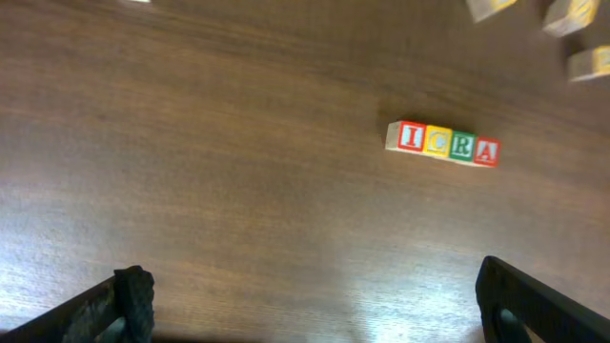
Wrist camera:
> Does reaching the yellow block at pixel [437, 144] mean moving the hand left or right? Format: JSON
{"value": "right"}
> Give me the depth of the yellow block at pixel [437, 144]. Answer in cm. Format: JSON
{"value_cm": 33.1}
